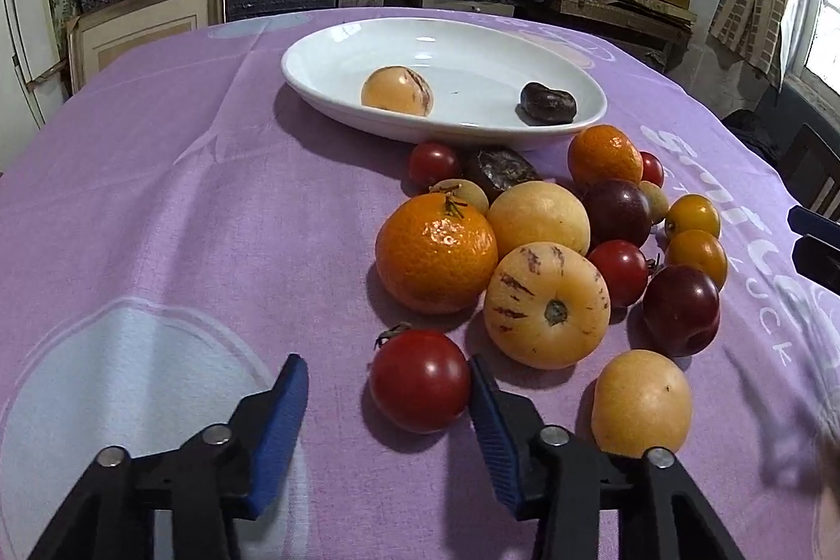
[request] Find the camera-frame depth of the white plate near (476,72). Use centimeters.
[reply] 31.8 cm.
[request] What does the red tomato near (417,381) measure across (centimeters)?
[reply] 3.1 cm.
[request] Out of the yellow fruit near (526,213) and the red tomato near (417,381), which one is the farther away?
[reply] The yellow fruit.
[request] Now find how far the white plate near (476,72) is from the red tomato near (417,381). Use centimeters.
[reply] 31.5 cm.
